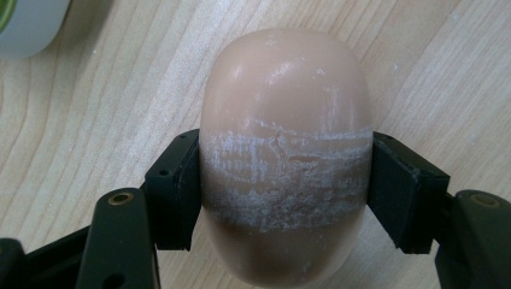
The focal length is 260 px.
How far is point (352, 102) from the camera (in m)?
0.07
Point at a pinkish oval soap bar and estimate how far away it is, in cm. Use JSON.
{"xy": [286, 135], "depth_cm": 6.5}
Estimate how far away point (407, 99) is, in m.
0.11
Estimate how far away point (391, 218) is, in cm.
7.2
